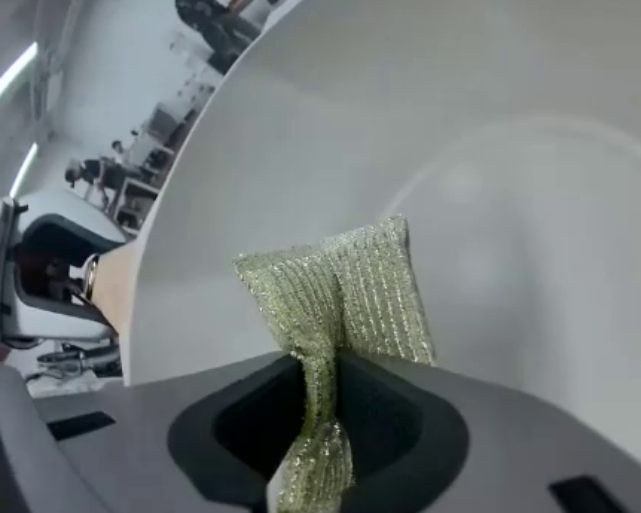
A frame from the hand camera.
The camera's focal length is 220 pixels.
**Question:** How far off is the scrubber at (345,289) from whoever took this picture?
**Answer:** The camera is 12 cm from the scrubber at (345,289).

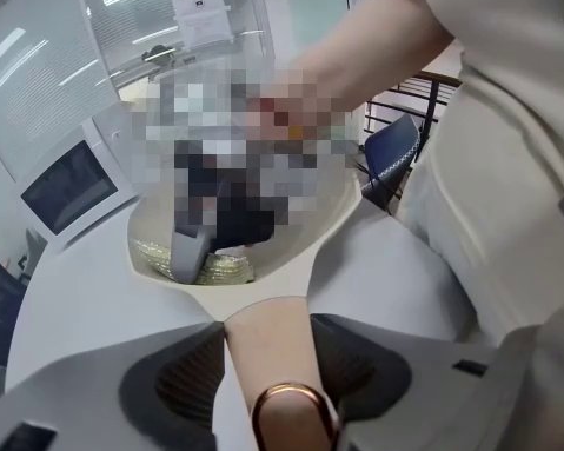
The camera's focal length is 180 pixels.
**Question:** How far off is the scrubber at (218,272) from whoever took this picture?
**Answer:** The camera is 16 cm from the scrubber at (218,272).

